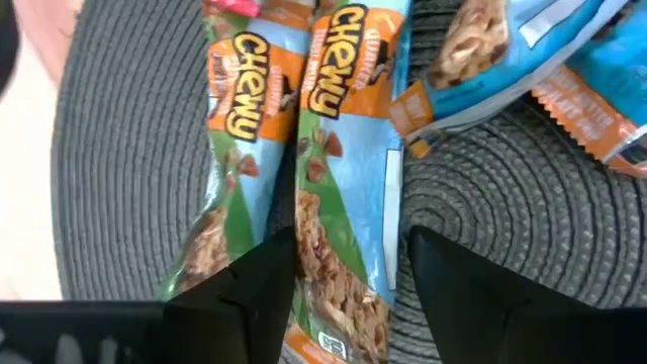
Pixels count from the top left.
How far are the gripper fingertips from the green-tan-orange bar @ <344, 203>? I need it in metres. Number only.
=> 0.021
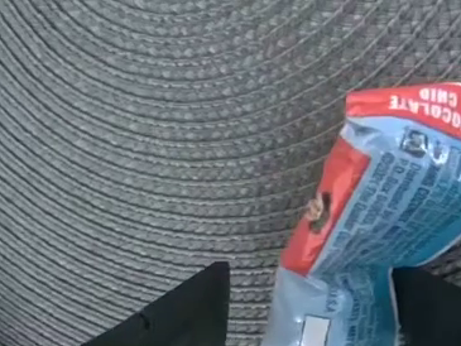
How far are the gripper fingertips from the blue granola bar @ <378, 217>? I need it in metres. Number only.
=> 0.031
